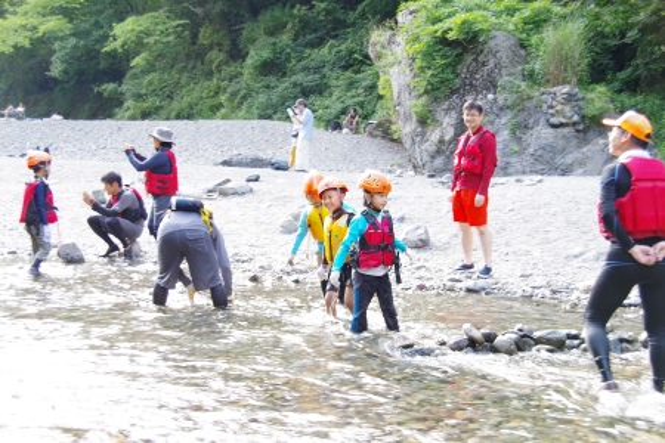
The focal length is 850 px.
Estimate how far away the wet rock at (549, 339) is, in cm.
642.6
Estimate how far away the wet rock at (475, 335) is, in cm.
632.8
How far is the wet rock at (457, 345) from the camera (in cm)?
634.0
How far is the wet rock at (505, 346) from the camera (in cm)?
631.6
